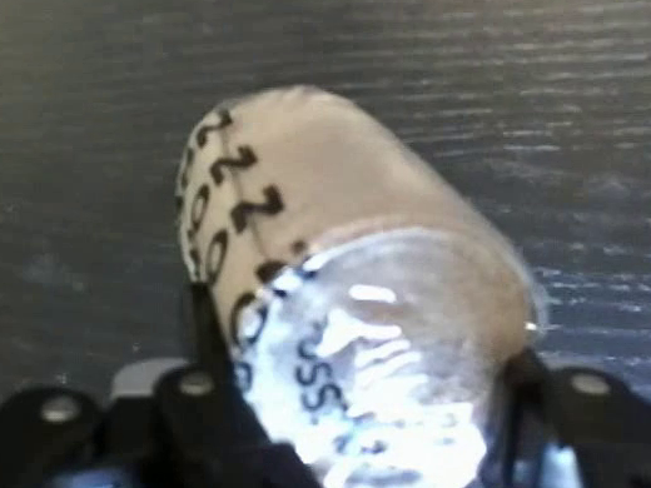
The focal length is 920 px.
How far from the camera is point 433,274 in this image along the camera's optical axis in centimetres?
14.3

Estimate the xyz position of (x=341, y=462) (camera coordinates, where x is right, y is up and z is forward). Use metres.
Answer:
(0.002, -0.034, 0.146)

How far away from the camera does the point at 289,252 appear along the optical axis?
14.0 centimetres

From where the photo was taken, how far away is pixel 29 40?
0.815ft

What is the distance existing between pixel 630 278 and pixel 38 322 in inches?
6.69

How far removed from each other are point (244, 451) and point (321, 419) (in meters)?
0.040

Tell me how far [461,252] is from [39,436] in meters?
0.069

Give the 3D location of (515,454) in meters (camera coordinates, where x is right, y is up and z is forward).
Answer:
(0.027, -0.031, 0.140)

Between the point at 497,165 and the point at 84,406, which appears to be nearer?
the point at 84,406

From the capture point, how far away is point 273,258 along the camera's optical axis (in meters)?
0.142

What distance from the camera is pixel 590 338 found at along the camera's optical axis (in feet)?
0.901

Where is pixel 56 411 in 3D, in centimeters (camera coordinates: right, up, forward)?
(-3.4, -2.1, 11.3)

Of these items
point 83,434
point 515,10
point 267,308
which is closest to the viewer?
point 83,434

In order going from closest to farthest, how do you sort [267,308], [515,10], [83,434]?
[83,434]
[267,308]
[515,10]

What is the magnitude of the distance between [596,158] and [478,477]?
13.4 centimetres

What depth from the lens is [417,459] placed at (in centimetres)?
14.9

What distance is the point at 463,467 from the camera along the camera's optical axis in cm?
15.1

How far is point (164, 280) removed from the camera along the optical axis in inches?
10.55

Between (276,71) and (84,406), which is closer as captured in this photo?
(84,406)

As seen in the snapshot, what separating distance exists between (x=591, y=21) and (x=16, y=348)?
0.611ft

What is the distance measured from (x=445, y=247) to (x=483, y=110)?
0.122 meters

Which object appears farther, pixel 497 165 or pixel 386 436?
pixel 497 165

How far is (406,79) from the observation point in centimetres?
25.4
